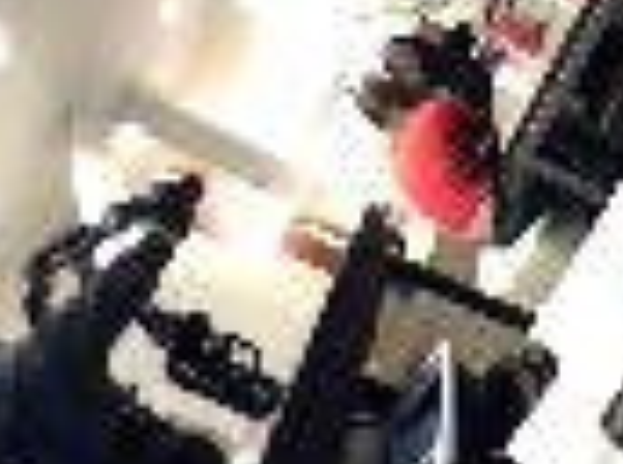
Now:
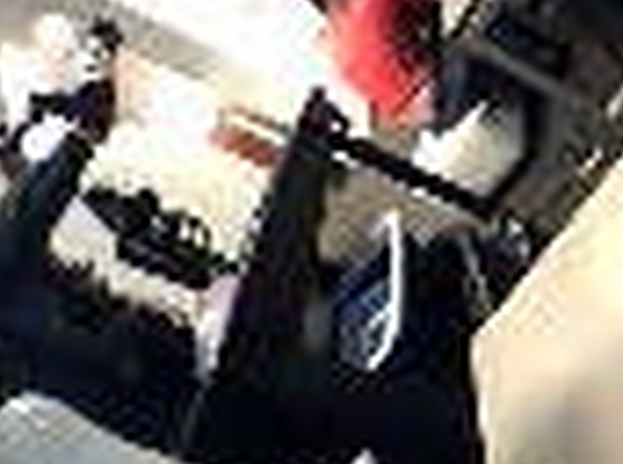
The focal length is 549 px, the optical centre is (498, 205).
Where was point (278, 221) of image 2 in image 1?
[322, 353]
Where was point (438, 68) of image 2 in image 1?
[496, 184]
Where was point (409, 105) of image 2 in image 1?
[469, 221]
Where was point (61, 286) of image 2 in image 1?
[108, 404]
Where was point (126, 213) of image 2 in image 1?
[178, 335]
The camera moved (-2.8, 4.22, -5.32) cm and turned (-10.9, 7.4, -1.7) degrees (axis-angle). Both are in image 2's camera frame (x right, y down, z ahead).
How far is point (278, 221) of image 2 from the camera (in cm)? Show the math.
Same point in image 1: (322, 353)
Lens distortion: too large to triangulate
Depth ≈ 87.4 cm
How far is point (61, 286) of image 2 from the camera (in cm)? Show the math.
Same point in image 1: (108, 404)
Lens distortion: too large to triangulate
Depth ≈ 82.3 cm
